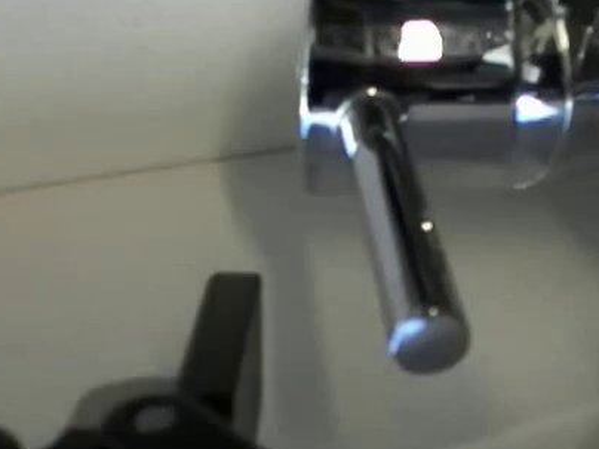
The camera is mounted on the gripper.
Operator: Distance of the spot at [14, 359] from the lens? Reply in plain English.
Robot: Around 0.206 meters.
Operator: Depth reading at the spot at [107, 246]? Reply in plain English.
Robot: Maybe 0.235 meters.
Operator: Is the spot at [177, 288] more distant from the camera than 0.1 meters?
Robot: yes
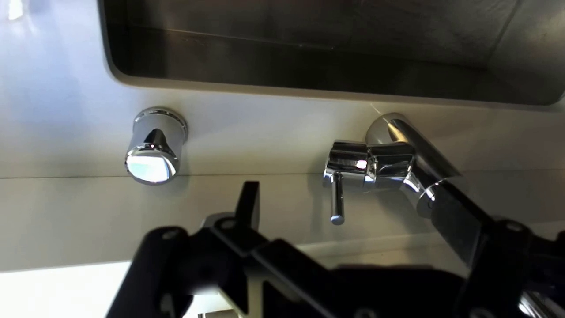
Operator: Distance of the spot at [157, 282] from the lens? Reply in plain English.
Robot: Around 0.086 meters.
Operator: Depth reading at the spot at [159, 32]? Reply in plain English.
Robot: Maybe 0.403 meters.
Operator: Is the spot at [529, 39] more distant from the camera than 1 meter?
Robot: no
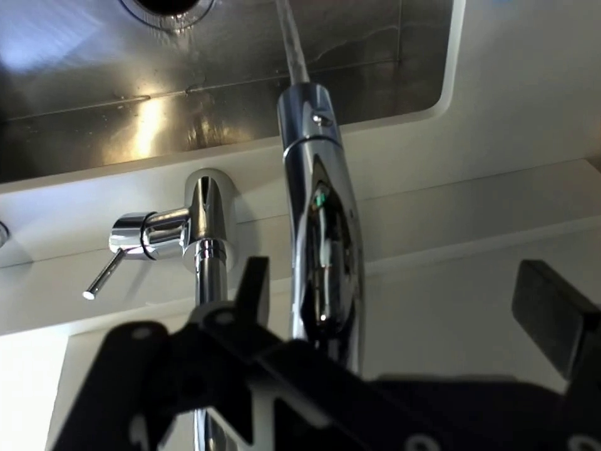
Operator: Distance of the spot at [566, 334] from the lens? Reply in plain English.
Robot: Around 0.129 meters.
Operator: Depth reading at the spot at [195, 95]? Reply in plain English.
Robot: Maybe 0.608 meters.
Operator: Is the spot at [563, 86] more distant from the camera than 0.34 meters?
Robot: yes
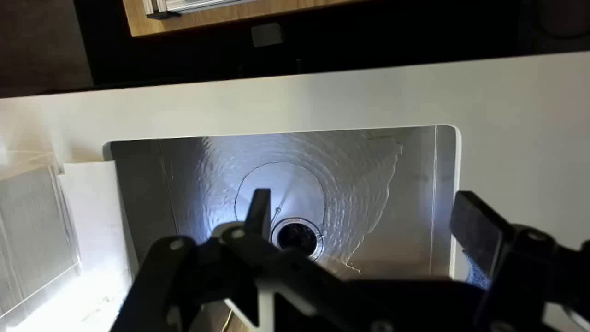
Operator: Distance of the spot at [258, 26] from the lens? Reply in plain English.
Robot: Around 0.683 meters.
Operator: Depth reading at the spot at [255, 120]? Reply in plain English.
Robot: Maybe 0.497 meters.
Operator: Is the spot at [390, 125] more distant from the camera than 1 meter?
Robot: no
